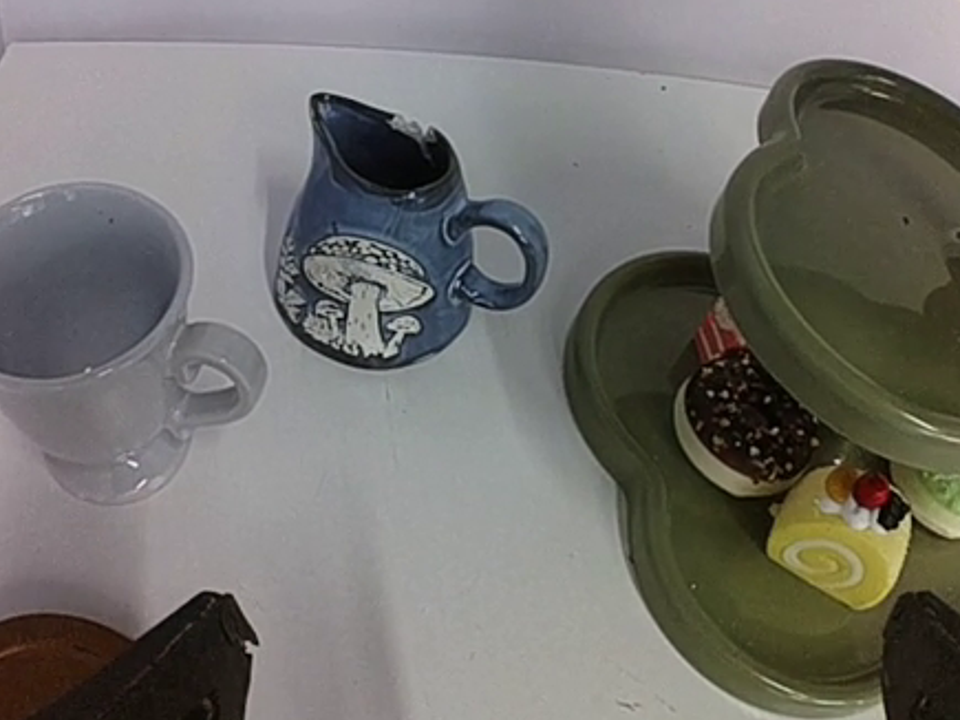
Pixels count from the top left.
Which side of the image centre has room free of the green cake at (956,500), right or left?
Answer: Left.
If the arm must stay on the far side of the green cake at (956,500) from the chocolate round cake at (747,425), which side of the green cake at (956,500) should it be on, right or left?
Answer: Right.
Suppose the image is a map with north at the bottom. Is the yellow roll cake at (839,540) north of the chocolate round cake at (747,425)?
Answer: Yes.
